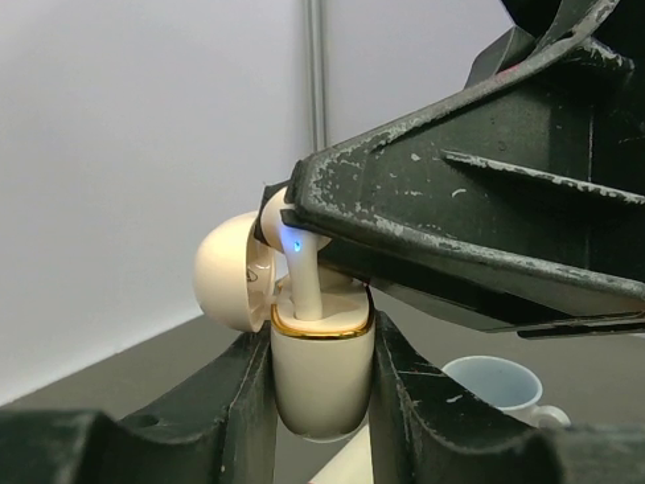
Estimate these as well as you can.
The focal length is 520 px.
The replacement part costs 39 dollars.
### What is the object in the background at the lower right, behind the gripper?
A white mug

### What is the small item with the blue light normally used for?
It is worn in the ear to listen to audio.

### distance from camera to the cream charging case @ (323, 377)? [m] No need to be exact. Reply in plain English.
Estimated at 0.12 m.

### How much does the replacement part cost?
39 dollars

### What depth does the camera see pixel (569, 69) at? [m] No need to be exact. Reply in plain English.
Close to 0.13 m.

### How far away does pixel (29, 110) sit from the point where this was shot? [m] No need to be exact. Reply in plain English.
Close to 0.62 m.

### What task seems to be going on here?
Handling an earbud at its open case

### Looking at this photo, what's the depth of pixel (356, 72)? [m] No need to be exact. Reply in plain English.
It's 0.95 m away.

